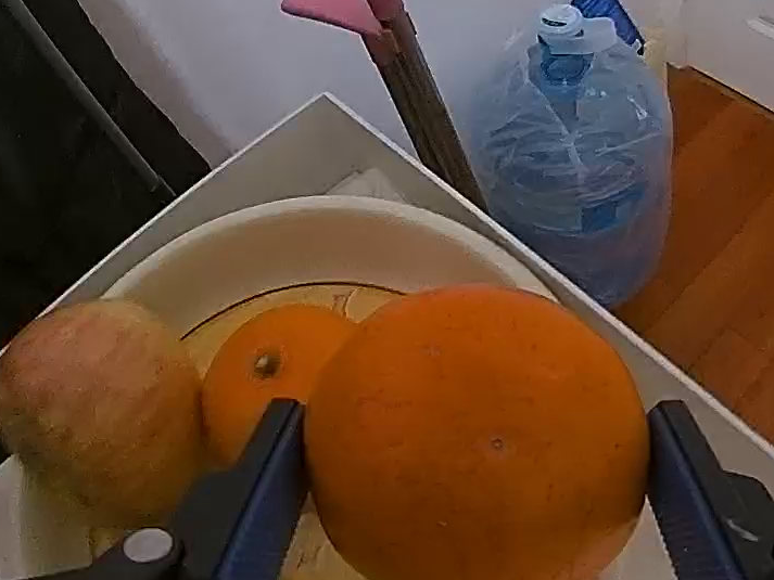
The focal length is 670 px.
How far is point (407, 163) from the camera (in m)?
0.221
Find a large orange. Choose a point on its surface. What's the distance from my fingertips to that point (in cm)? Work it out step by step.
Where the fingertips would meet: at (478, 429), depth ~ 12.9 cm
Large orange: at (473, 433), depth ~ 9.7 cm
Forward = object depth - fingertip depth = 9.7 - 12.9 = -3.2 cm
Right of the fingertips ~ -0.1 cm
Down from the fingertips ~ -0.8 cm
Total distance = sqrt(forward**2 + right**2 + down**2) = sqrt((-3.2)**2 + (-0.1)**2 + (-0.8)**2) = 3.3 cm
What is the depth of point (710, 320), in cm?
98.8
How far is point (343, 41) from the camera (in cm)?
78.5
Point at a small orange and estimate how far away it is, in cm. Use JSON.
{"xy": [281, 349], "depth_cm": 17.2}
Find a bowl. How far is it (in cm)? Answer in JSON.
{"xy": [268, 246], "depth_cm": 22.4}
